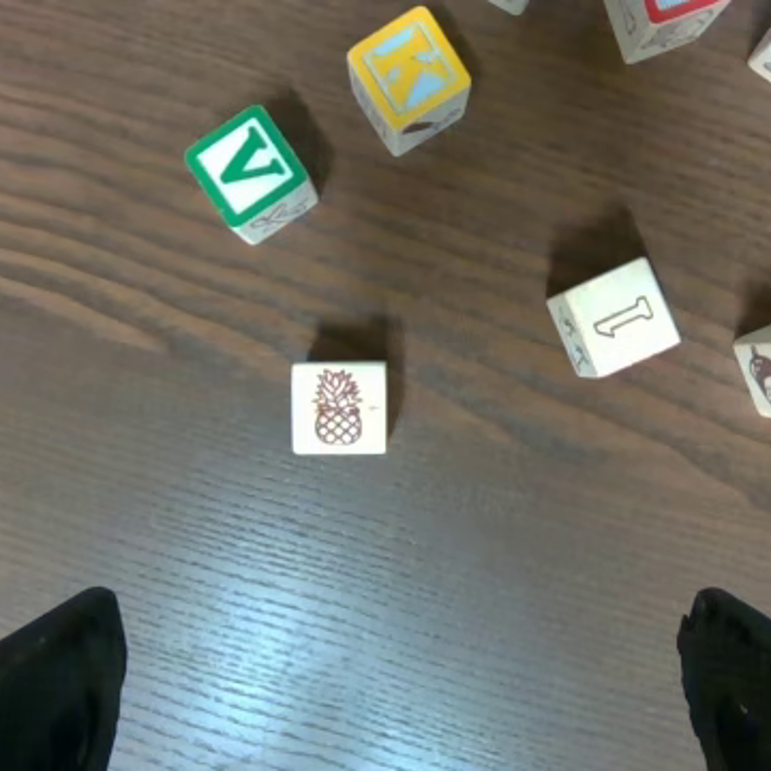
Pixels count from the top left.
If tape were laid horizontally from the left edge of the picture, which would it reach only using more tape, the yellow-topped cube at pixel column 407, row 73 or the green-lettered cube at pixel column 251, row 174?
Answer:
the yellow-topped cube
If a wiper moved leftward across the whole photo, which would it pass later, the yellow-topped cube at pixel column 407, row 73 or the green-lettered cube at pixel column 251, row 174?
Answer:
the green-lettered cube
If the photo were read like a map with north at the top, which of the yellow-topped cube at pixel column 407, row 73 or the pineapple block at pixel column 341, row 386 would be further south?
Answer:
the pineapple block
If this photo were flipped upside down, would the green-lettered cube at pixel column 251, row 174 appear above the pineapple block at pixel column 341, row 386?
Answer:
no
